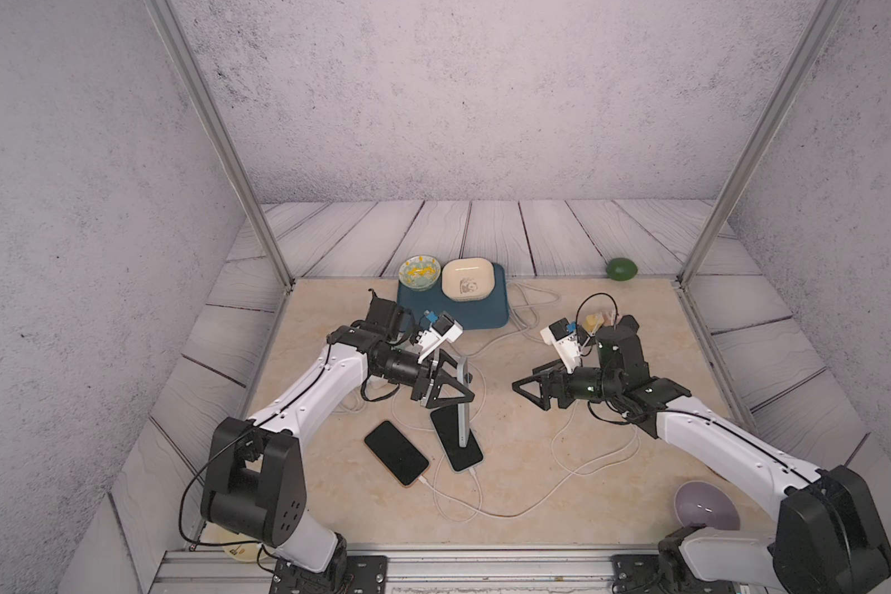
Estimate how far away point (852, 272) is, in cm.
73.5
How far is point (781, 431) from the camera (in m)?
0.910
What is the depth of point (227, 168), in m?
0.968
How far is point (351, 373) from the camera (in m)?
0.587
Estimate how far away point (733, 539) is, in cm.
56.2
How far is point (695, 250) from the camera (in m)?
1.181
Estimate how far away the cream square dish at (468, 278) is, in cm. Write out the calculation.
Actual size ≈ 13.6 cm
Opposite edges: (468, 255), (468, 301)
Apparent size = 301 − 255 = 46 px
Focal length ≈ 420 px
Distance from the camera = focal length × actual size ÷ apparent size = 420 × 13.6 ÷ 46 = 124.2 cm
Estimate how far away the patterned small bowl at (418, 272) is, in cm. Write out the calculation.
Actual size ≈ 11.9 cm
Opposite edges: (397, 272), (440, 272)
Apparent size = 440 − 397 = 43 px
Distance from the camera = focal length × actual size ÷ apparent size = 420 × 11.9 ÷ 43 = 116.2 cm
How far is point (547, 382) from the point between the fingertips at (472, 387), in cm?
13.1
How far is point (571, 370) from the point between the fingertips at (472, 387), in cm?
17.6
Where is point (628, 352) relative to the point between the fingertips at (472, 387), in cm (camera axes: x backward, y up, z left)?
10.0, 7.1, -23.5
